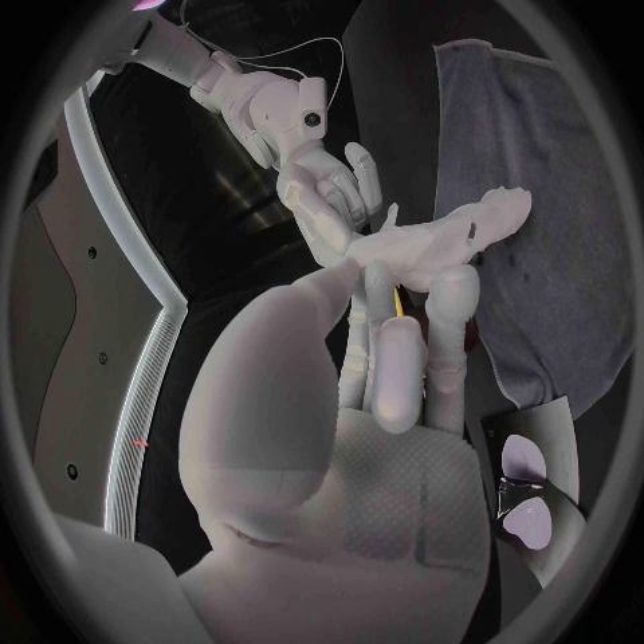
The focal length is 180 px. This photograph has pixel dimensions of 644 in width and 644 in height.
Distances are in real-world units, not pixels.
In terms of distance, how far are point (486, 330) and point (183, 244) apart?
1.483m

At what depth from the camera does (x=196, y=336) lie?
110.9cm

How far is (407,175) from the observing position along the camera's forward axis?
312 mm

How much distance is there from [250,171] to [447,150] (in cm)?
91.6

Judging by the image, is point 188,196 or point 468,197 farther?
point 188,196

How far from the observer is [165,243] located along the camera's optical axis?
941mm

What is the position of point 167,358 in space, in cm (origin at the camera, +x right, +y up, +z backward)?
(-115.4, -21.2, -103.1)

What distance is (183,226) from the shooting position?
2.924ft

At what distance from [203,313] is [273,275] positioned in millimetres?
632

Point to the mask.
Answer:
(463,232)

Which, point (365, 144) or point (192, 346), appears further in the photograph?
point (192, 346)

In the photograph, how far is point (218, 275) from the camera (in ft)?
3.902

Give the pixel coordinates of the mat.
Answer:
(552, 201)

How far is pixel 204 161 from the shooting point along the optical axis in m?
0.682

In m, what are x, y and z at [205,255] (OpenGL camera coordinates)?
(-0.811, 0.370, -1.062)

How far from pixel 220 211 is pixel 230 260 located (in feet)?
0.984

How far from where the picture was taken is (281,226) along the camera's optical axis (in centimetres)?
101.1

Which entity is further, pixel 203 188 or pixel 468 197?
pixel 203 188

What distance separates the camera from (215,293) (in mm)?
1244
